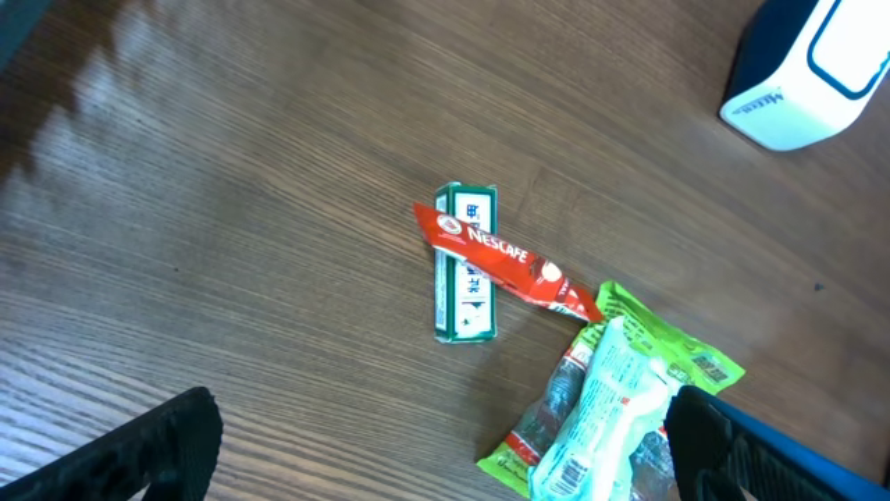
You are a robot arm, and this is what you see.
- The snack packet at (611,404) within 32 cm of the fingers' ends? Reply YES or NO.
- YES
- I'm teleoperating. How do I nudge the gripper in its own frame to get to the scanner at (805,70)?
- right 26.5 cm, then up 4.7 cm, then forward 28.4 cm
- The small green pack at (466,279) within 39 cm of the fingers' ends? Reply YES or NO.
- YES
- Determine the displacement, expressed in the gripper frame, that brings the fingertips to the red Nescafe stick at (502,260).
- right 3.5 cm, then down 5.5 cm, then forward 17.6 cm
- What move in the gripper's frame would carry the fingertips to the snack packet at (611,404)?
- right 10.1 cm, then down 13.2 cm, then forward 13.5 cm
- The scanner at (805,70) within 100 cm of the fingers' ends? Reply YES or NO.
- YES
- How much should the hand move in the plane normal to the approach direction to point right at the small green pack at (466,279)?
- right 1.2 cm, then down 6.2 cm
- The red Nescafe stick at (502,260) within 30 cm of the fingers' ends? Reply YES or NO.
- YES
